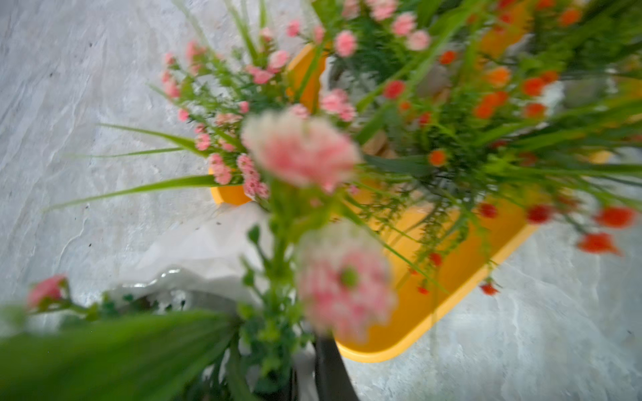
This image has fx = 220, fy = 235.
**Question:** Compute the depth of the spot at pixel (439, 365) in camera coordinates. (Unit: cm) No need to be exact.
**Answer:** Around 27 centimetres.

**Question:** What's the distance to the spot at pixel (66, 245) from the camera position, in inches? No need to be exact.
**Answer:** It's about 13 inches away.

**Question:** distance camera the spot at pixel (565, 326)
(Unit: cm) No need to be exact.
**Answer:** The spot at pixel (565, 326) sits about 26 centimetres away.

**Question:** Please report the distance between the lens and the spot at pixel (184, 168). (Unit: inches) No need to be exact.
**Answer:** It's 13 inches away.

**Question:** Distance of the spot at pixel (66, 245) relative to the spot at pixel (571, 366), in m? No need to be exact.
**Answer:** Best guess: 0.68 metres.

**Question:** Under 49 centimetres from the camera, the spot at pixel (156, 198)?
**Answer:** yes

